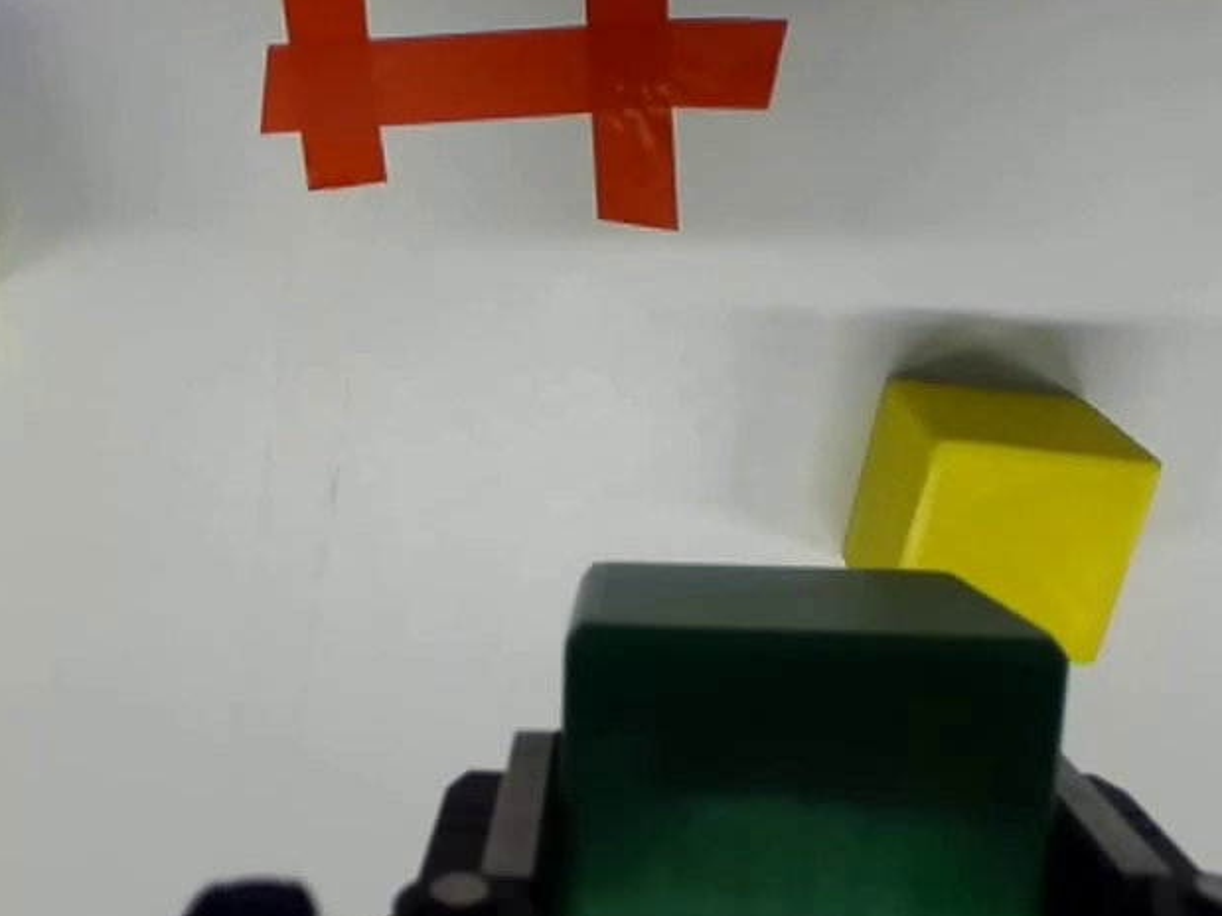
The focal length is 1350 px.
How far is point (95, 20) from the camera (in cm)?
30.3
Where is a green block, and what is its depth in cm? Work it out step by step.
Pixel: (814, 711)
Edges: (562, 814), (1043, 841)
Size in pixels = √((1043 - 562)² + (841 - 814)²) = 482 px
True size ≈ 5.0 cm
Depth = focal length · true size / size in pixels = 1350 · 5.0 / 482 = 14.0 cm
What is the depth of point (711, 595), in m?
0.159
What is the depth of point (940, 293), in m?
0.322
